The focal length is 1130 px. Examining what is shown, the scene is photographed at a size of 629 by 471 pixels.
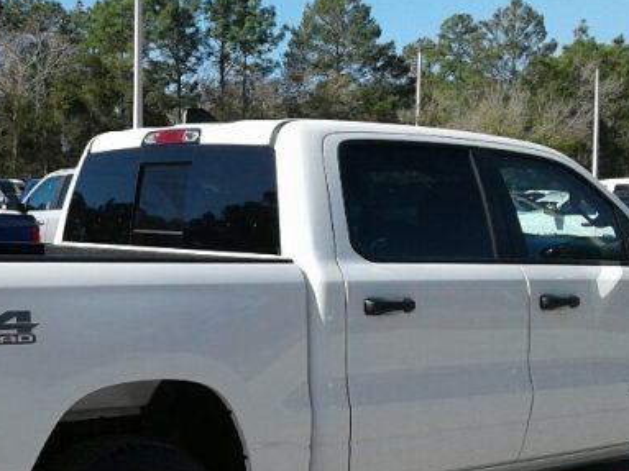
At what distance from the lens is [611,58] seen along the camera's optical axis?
267 ft

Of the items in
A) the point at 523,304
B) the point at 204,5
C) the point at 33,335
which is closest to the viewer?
the point at 33,335

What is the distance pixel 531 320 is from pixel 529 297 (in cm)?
10

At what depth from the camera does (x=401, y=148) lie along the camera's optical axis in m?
4.93

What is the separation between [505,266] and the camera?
5.04 meters

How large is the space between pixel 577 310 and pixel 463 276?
0.75 m

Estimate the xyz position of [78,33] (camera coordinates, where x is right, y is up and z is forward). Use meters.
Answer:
(-13.24, 11.35, 62.87)

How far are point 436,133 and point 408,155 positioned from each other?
0.81 ft

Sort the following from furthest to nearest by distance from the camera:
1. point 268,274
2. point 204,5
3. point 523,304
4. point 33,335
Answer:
point 204,5 > point 523,304 > point 268,274 > point 33,335

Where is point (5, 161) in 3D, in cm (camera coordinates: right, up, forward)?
(-1382, 334, 4978)

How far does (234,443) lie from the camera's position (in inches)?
166

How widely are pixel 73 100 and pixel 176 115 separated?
694cm

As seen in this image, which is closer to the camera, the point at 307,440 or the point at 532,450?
the point at 307,440

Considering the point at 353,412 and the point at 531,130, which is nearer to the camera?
the point at 353,412

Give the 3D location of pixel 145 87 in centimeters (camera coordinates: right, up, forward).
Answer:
(-895, 784, 5964)

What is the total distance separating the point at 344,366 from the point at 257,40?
200 ft

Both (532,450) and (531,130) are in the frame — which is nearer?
(532,450)

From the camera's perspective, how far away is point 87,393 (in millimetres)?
3662

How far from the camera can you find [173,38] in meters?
61.3

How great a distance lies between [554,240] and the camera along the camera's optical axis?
17.8 ft

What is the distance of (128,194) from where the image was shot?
17.4 ft

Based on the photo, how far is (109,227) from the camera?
17.7 ft

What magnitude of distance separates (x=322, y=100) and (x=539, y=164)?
2417 inches
